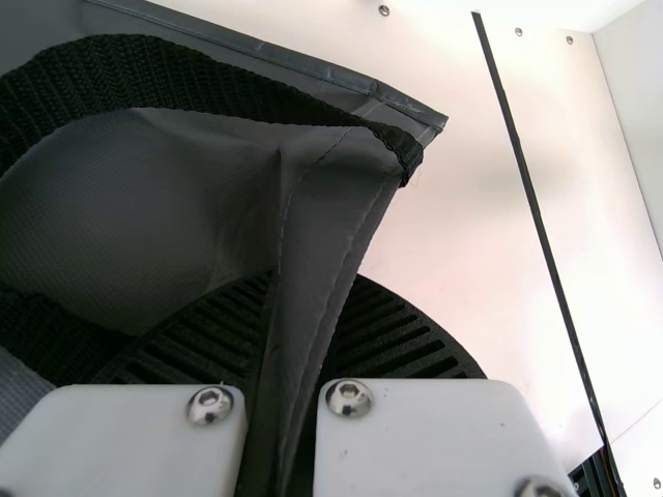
the spot at pixel (232, 135) depth value (cm): 27
the spot at pixel (543, 153) ↔ the spot at pixel (232, 135) distance (cm): 48
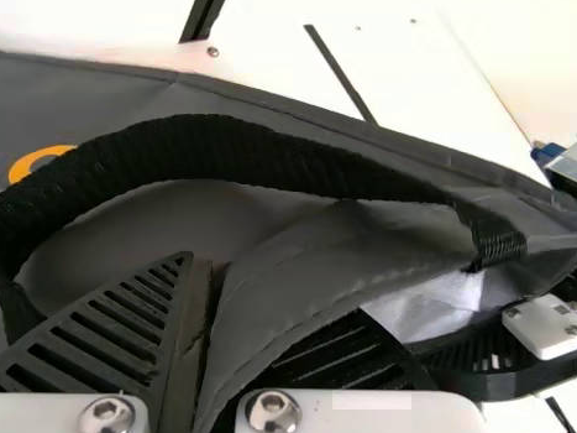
the spot at pixel (384, 82) depth value (cm): 70
the spot at pixel (142, 1) ↔ the spot at pixel (384, 82) distance (cm): 37
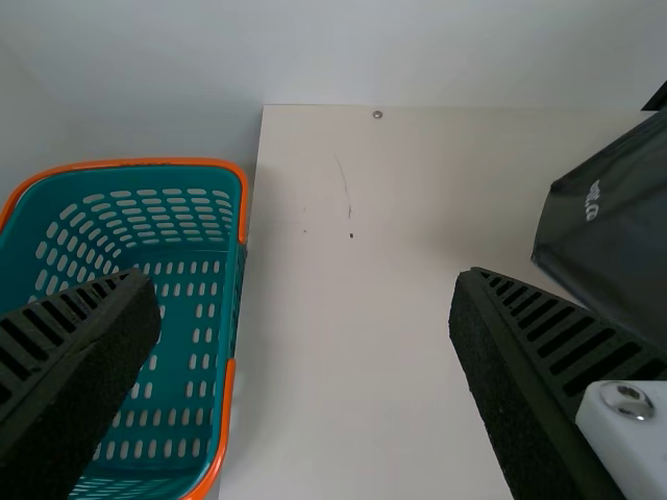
the spot at pixel (125, 191) depth value (cm): 55
the spot at pixel (387, 290) ↔ the spot at pixel (326, 364) distance (cm): 11
